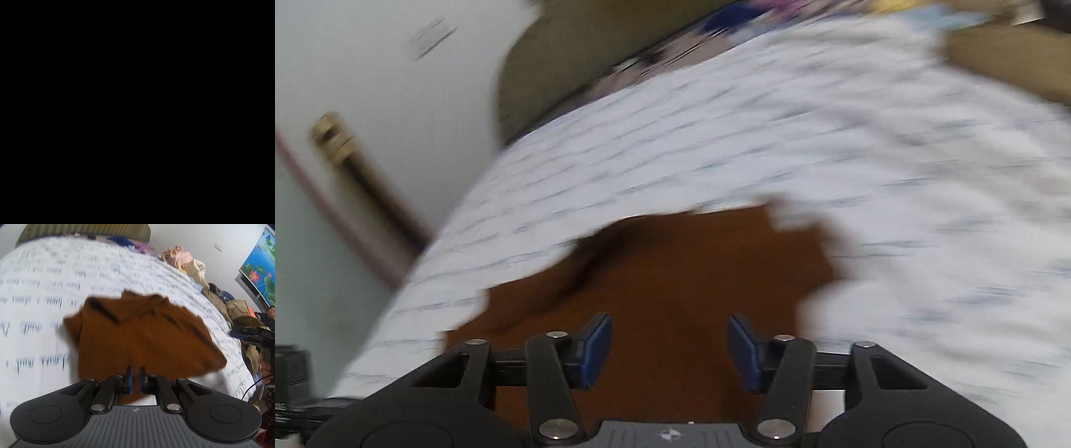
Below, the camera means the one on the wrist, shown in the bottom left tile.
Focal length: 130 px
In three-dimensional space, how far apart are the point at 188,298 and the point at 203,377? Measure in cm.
~40.3 centimetres.
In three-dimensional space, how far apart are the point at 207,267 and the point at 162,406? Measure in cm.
~241.4 centimetres.
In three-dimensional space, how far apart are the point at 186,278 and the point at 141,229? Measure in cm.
~153.3 centimetres.
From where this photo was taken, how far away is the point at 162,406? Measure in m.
~0.060 metres.
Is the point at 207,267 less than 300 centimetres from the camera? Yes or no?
Yes.
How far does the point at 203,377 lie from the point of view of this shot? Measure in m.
~0.264 metres.
